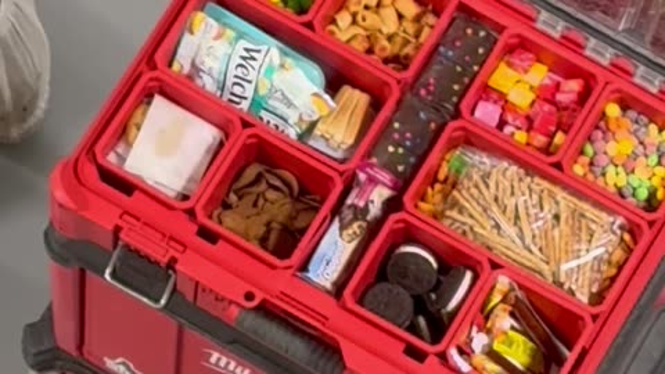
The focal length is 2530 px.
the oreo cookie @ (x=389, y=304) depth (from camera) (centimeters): 217
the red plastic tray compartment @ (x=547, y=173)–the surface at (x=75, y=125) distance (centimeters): 70
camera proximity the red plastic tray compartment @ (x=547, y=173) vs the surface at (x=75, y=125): red plastic tray compartment @ (x=547, y=173)
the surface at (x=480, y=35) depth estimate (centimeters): 229
